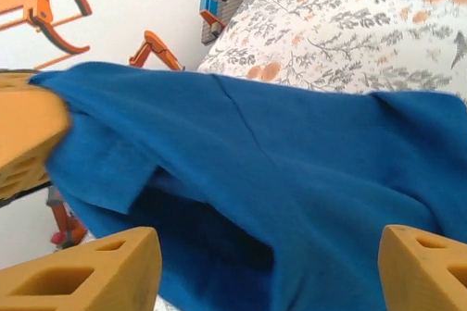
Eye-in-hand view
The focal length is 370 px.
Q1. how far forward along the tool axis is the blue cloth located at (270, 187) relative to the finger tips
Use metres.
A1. 0.04 metres.

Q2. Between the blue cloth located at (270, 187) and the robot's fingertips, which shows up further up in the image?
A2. The blue cloth located at (270, 187).

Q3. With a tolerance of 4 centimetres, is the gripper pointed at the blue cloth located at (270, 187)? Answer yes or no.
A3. Yes.

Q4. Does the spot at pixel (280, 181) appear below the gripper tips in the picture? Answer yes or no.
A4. No.

